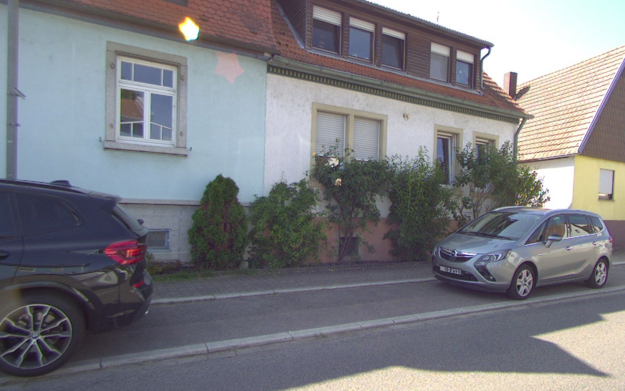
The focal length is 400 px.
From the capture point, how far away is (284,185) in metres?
9.50

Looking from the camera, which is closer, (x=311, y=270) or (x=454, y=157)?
(x=311, y=270)

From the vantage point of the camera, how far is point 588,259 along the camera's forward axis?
7.98m

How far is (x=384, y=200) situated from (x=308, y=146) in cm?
265

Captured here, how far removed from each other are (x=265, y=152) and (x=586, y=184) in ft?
44.0

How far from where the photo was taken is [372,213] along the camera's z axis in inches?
406

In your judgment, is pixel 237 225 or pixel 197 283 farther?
pixel 237 225

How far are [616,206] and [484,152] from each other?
366 inches

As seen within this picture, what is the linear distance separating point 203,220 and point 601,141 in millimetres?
15996

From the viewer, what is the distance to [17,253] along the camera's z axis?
136 inches

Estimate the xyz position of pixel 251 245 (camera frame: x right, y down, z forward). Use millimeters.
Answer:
(-1373, 1103, 9181)

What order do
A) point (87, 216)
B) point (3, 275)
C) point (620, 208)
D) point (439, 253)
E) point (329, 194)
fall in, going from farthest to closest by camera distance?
point (620, 208) > point (329, 194) > point (439, 253) > point (87, 216) > point (3, 275)

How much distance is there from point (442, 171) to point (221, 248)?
7681 millimetres

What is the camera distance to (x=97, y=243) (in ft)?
12.8

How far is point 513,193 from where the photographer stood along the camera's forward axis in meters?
11.8

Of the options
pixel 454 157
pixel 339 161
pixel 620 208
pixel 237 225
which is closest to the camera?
pixel 237 225

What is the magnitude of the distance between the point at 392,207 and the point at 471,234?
310cm

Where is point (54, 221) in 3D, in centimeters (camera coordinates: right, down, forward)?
(-226, 22, 367)

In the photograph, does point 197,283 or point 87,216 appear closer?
point 87,216

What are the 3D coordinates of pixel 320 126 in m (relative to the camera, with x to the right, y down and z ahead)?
(0.22, -1.66, 10.17)

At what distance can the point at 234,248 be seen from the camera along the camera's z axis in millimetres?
8352

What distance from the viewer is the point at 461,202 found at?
36.0 ft

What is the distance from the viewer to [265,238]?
8840 mm
